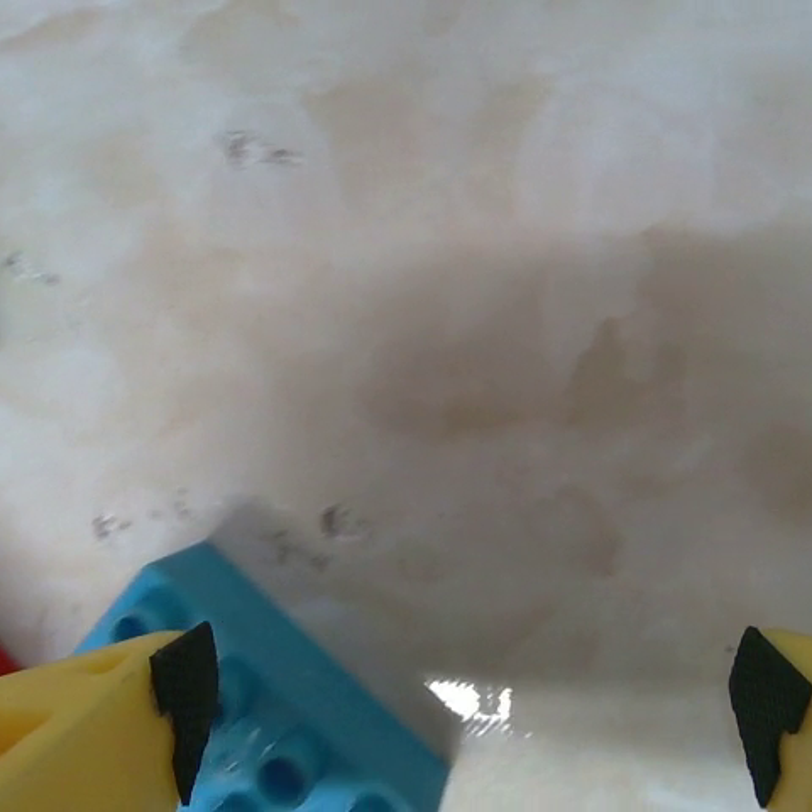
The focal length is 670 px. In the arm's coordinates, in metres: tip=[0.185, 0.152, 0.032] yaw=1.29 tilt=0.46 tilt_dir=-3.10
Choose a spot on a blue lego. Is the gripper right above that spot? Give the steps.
Blue lego: at (281, 719)
Going straight down, the gripper lands at: (493, 606)
Gap right in the picture ≈ -0.033 m
Gap up in the picture ≈ -0.014 m
Picture right, in the arm's axes = (cos(yaw), sin(yaw)) = (cos(1.29), sin(1.29)) = (0.277, 0.961)
Picture up, in the arm's axes = (-sin(yaw), cos(yaw)) = (-0.961, 0.277)
Move = gap right · picture right + gap up · picture up = -0.033 · (0.277, 0.961) + (-0.014) · (-0.961, 0.277) = (0.004, -0.036) m
Target = tip + move = (0.185, 0.152) + (0.004, -0.036) = (0.189, 0.116) m
Length of the move = √(0.004² + (-0.036)²) = 0.036 m
Lined up (within 0.02 m)? 0.036 ≥ 0.02, so no
